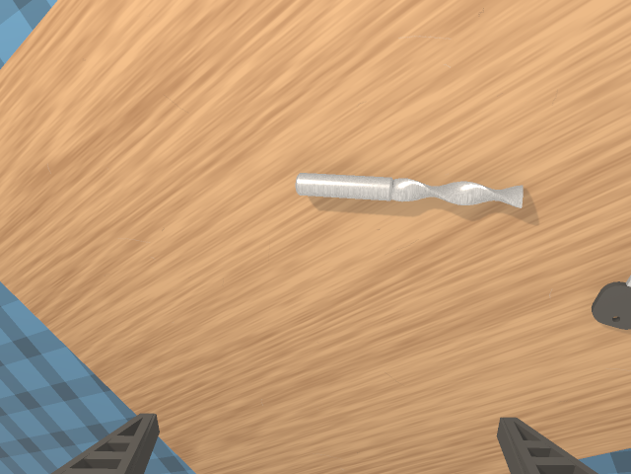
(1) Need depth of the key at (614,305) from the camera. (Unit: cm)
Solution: Approximately 27.9 centimeters.
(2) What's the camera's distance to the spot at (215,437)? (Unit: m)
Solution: Maybe 0.433 meters.
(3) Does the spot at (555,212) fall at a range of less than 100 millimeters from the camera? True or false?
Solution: false
